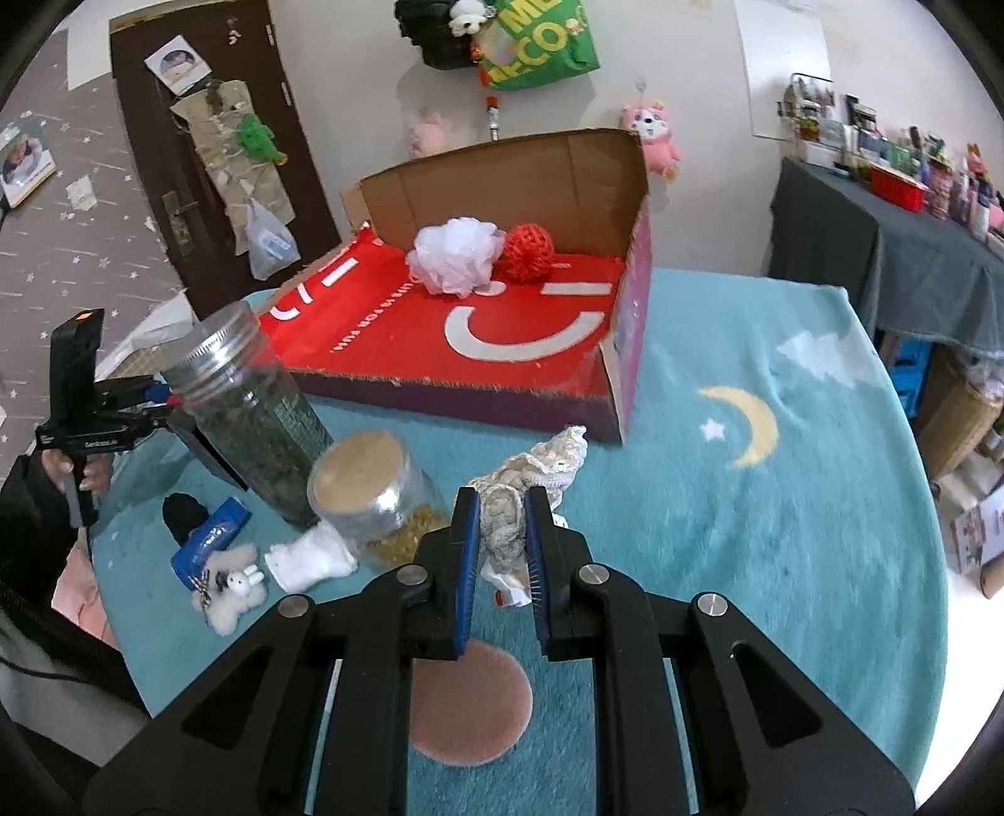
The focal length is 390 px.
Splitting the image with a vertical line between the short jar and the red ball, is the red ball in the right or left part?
Right
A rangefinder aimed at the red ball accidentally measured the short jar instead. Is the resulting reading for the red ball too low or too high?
Too low
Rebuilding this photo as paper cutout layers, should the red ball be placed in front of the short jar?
No
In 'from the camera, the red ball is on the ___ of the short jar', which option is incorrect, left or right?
Left
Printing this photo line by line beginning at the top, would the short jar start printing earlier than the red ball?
No
